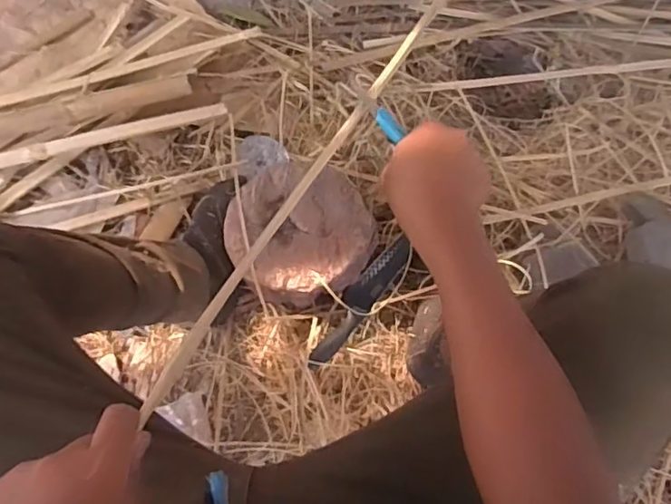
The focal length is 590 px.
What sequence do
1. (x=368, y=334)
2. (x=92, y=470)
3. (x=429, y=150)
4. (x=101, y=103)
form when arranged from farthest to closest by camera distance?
1. (x=101, y=103)
2. (x=368, y=334)
3. (x=429, y=150)
4. (x=92, y=470)

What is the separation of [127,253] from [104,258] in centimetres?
6.9

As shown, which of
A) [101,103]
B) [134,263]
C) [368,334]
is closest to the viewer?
[134,263]

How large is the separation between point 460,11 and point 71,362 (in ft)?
2.954

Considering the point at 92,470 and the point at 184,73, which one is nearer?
the point at 92,470

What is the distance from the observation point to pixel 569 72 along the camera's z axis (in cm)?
109.0

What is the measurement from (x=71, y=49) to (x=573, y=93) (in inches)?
37.44

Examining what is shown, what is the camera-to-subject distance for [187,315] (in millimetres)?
832

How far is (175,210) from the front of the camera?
967 mm

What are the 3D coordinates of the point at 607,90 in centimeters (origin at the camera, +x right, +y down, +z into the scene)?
(49.1, -29.2, 106.7)

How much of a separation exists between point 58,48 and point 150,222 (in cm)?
44.5

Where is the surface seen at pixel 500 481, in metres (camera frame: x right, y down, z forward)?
(0.104, 0.145, 0.372)

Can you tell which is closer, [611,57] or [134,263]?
[134,263]

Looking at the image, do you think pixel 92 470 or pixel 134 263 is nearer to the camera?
pixel 92 470

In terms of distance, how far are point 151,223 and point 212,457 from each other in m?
0.543

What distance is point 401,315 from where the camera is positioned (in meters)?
0.898

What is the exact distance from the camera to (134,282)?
0.747 m

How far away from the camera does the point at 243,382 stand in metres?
0.855

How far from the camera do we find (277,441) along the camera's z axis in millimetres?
814

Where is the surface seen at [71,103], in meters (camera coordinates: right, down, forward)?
(-0.440, -0.247, 0.984)

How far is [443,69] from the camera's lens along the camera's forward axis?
1066 mm

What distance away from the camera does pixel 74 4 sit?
3.837 feet

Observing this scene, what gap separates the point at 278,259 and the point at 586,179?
1.692 feet
